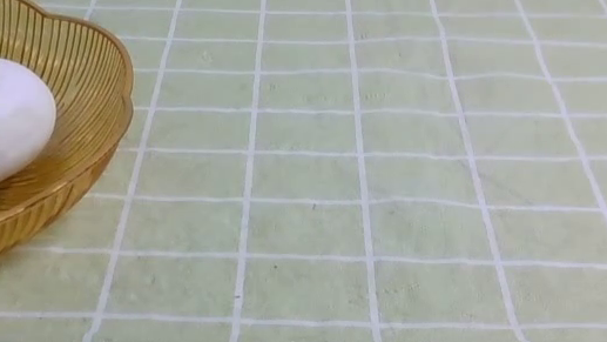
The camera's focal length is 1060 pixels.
(1) how far away is the amber plate at <68, 64> from the camera in this shot
Answer in cm. Number only.
Solution: 47.7
(2) Estimate the true distance between the amber plate at <68, 64> and the spot at pixel <359, 178>. Answer in cm. Number only.
Solution: 14.0
(3) Would the spot at pixel <417, 287> be more than 20 cm from the camera in this shot? Return a boolean.
Solution: true
(4) i need the depth for the spot at pixel <98, 229>
Answer in cm. Number only.
Solution: 41.0
(5) Now find how far the spot at pixel <417, 287> is from the spot at pixel <452, 131>. Answer in cm. Number only.
Solution: 12.2
(6) Using depth, how far is the spot at pixel <248, 183> from the spot at pixel <439, 329> in cm? Number only.
Solution: 11.8
